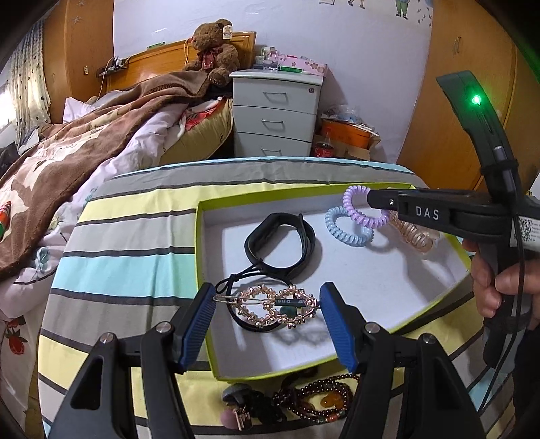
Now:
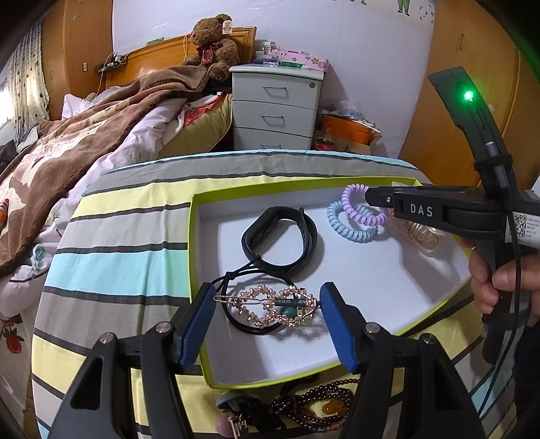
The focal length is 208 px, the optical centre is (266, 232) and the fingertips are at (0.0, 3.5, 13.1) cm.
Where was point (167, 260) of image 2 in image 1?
[174, 263]
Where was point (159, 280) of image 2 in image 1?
[166, 282]
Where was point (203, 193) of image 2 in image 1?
[207, 200]
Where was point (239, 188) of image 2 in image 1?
[241, 195]
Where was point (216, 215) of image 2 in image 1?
[219, 220]
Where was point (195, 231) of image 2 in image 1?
[201, 236]
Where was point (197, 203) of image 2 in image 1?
[202, 209]
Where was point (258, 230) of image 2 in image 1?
[259, 235]
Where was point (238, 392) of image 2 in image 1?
[242, 386]
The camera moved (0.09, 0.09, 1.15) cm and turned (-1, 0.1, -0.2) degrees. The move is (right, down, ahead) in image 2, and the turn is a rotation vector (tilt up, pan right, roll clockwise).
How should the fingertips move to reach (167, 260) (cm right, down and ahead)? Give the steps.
Same point in image 1: (174, 263)
Lens distortion: small
With the camera's turn undone = (174, 263) rotated by (1, -0.1, 0.2) degrees = (174, 259)
Shift in x = 174 − 167 = 7 px, too small to triangulate
Depth ≈ 16.0 cm
Right of the camera ≈ -8.4 cm
Down from the camera ≈ 2.4 cm
From the fingertips = (right, down, depth) − fingertips = (-8.4, 2.4, 16.0) − (0.0, 3.5, 13.1) = (-8.4, -1.1, 2.9) cm
Between the fingers? no
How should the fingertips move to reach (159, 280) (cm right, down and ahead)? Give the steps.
Same point in image 1: (166, 282)
Lens distortion: too large to triangulate
Depth ≈ 14.8 cm
Right of the camera ≈ -8.7 cm
Down from the camera ≈ 3.8 cm
From the fingertips = (right, down, depth) − fingertips = (-8.7, 3.8, 14.8) − (0.0, 3.5, 13.1) = (-8.7, 0.3, 1.7) cm
Between the fingers? no
